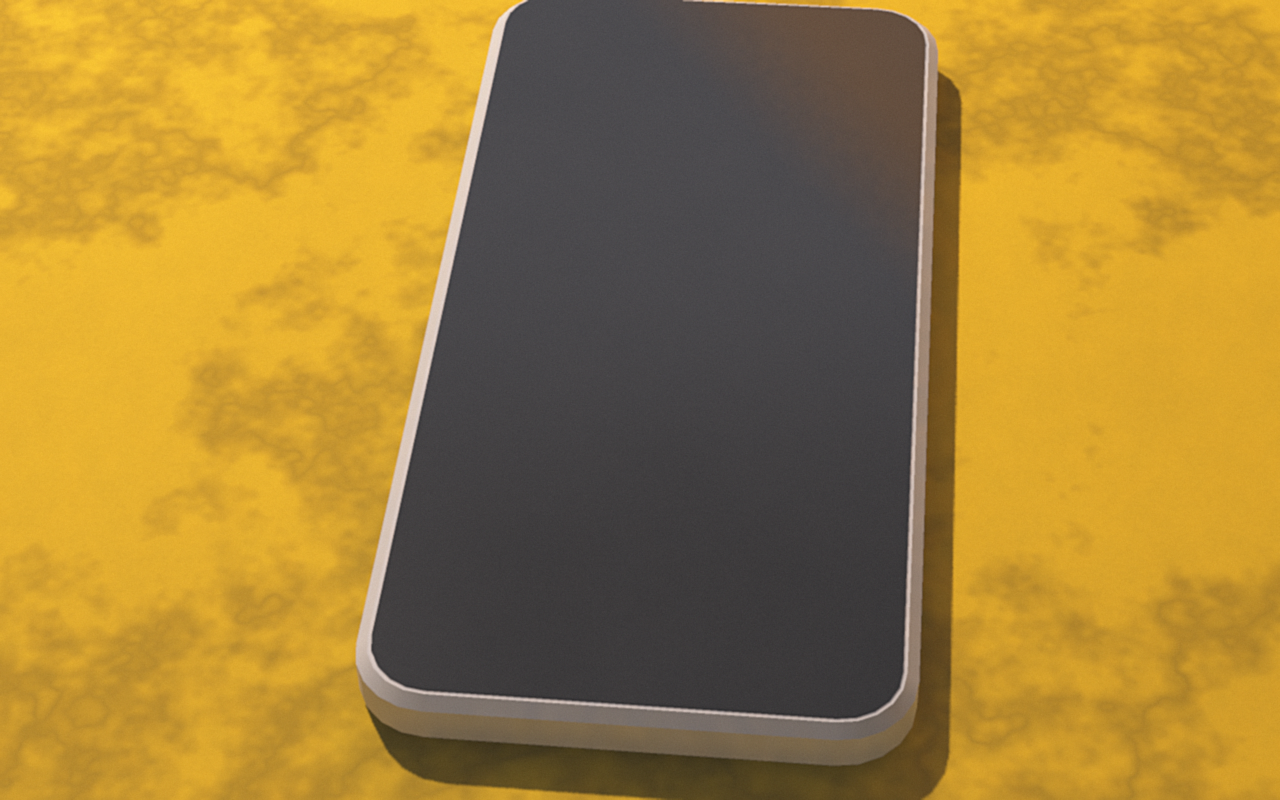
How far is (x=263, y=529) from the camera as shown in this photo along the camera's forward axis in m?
0.345

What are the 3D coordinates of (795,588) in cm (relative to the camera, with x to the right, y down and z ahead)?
(1.9, 2.3, 32.6)

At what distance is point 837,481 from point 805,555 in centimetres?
1.3

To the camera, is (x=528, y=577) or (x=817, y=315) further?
(x=817, y=315)

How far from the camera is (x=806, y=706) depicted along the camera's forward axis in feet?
1.027

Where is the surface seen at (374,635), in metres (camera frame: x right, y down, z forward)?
(-0.032, 0.029, 0.322)

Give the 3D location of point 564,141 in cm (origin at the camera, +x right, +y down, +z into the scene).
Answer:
(-1.1, -3.8, 38.7)

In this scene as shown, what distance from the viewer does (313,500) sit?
0.349 meters

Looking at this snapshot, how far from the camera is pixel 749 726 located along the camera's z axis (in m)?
0.312

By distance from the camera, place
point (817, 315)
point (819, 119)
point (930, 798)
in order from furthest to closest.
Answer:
point (819, 119) > point (817, 315) > point (930, 798)

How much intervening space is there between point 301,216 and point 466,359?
0.048m

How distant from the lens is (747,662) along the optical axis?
12.51 inches

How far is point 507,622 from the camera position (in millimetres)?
323

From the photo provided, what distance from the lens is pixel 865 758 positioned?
1.033ft

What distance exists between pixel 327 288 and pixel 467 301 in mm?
26

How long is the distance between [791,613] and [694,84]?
10.4 centimetres

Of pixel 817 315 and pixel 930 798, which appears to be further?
pixel 817 315

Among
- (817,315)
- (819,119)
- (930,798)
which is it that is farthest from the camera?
(819,119)

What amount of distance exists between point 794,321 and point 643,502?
39mm

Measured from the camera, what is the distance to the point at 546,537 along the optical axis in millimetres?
332

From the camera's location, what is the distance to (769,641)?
320mm
